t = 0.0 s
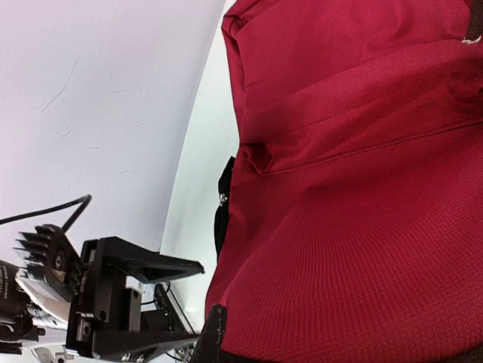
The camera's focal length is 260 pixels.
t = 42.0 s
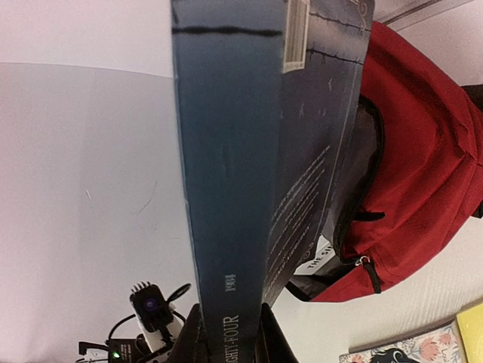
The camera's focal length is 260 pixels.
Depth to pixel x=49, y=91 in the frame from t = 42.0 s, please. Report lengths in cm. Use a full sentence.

The camera sees pixel x=49, y=91 in the frame from t = 42.0 s at a depth of 60.4 centimetres.

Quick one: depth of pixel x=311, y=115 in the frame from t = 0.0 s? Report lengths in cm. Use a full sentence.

Along the camera's viewing axis, pixel x=311, y=115 in the frame from t = 0.0 s is 19.3 centimetres out.

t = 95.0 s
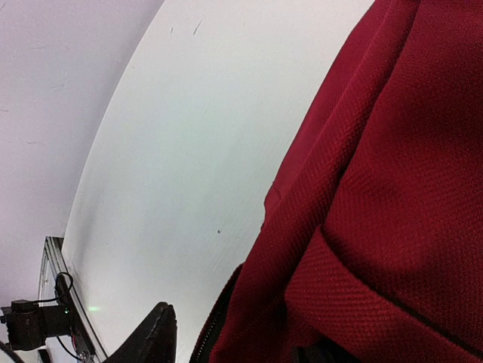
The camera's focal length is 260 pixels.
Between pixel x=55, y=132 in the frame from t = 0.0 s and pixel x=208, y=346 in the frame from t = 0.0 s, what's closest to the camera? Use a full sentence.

Between pixel x=55, y=132 in the frame from t = 0.0 s and pixel x=208, y=346 in the frame from t = 0.0 s, the one more in the foreground is pixel x=208, y=346 in the frame from t = 0.0 s.

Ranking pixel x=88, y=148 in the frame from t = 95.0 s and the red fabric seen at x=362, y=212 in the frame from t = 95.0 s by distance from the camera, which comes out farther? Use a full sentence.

For pixel x=88, y=148 in the frame from t = 95.0 s versus the red fabric seen at x=362, y=212 in the frame from t = 95.0 s, the deeper object is pixel x=88, y=148 in the frame from t = 95.0 s.

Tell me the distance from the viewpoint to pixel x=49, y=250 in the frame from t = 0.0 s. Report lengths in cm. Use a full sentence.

Pixel x=49, y=250 in the frame from t = 0.0 s sits 11.6 centimetres from the camera.

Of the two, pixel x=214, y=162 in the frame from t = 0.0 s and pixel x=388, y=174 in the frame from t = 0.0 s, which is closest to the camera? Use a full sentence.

For pixel x=214, y=162 in the frame from t = 0.0 s versus pixel x=388, y=174 in the frame from t = 0.0 s, closer to the camera is pixel x=388, y=174 in the frame from t = 0.0 s.

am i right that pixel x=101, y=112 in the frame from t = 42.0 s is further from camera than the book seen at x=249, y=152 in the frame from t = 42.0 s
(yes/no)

Yes

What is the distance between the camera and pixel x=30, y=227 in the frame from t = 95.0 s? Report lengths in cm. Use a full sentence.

From where the picture was taken, pixel x=30, y=227 in the frame from t = 95.0 s is about 43.9 centimetres away.

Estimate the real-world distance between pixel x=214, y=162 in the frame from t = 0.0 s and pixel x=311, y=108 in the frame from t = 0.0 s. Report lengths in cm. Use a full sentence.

The straight-line distance between pixel x=214, y=162 in the frame from t = 0.0 s and pixel x=311, y=108 in the frame from t = 0.0 s is 26.8 centimetres.

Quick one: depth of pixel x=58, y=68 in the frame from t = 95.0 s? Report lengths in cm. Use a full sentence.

Measured from the camera, pixel x=58, y=68 in the frame from t = 95.0 s is 34.2 centimetres away.

